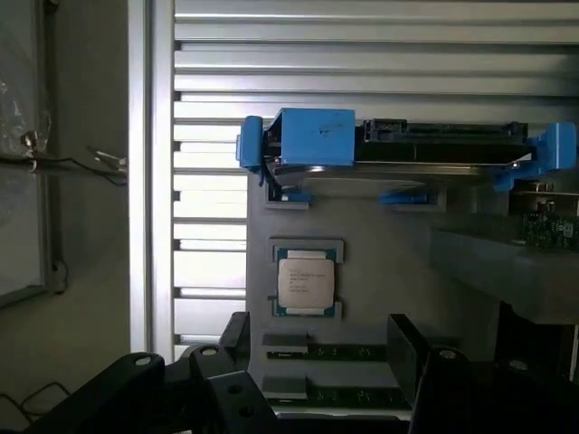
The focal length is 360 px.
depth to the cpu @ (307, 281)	10.5 in
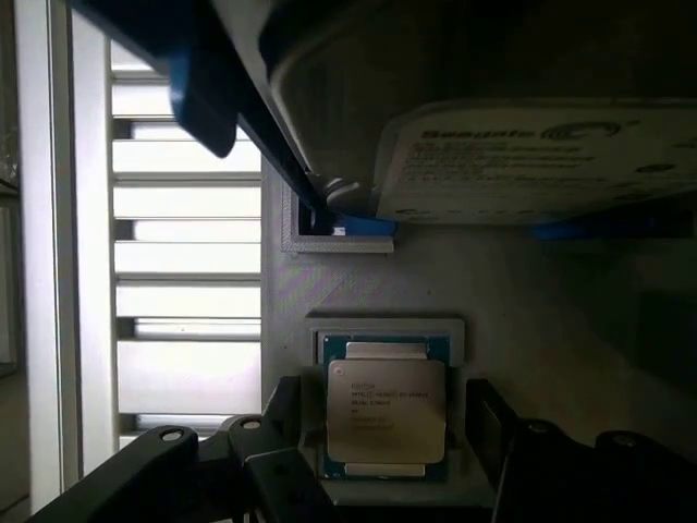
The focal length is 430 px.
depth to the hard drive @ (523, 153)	2.3 in
